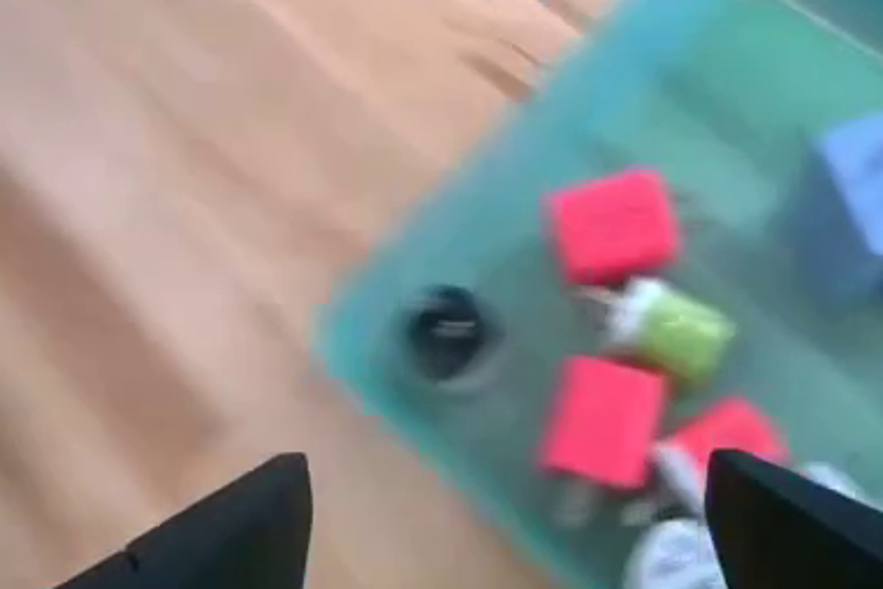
**Question:** After applying np.flipud to the image, which would appear higher, the red block at pixel 615,226 or the pink plug block at pixel 610,395?
**Answer:** the pink plug block

**Question:** To remove the pink plug block at pixel 610,395 from the shot by discarding one half, left or right, which half goes?
**Answer:** right

**Question:** Would taping a card over the right half of the image leave the red block at pixel 615,226 mostly uncovered?
**Answer:** no

